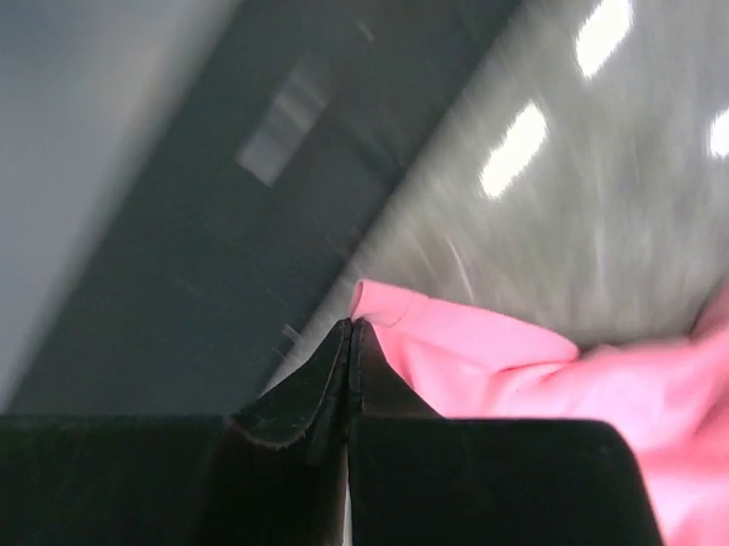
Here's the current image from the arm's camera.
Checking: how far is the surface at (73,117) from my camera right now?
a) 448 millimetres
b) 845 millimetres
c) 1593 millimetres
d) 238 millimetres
d) 238 millimetres
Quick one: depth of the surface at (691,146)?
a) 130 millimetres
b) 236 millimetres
b) 236 millimetres
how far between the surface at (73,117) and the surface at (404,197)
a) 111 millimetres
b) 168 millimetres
b) 168 millimetres
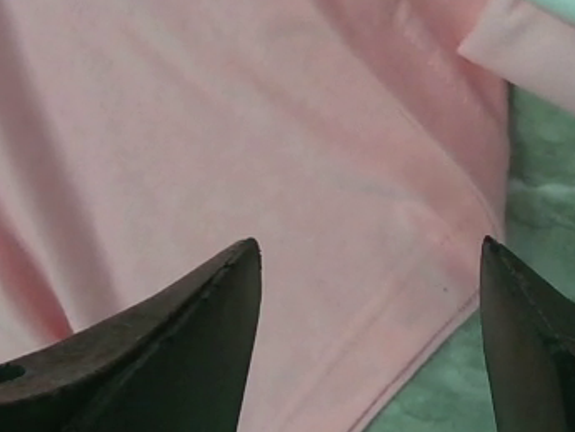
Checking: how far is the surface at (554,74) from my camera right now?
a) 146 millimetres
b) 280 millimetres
a) 146 millimetres
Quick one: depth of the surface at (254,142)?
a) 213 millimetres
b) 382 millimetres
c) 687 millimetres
a) 213 millimetres
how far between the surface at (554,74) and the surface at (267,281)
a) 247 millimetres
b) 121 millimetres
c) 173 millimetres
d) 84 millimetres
b) 121 millimetres
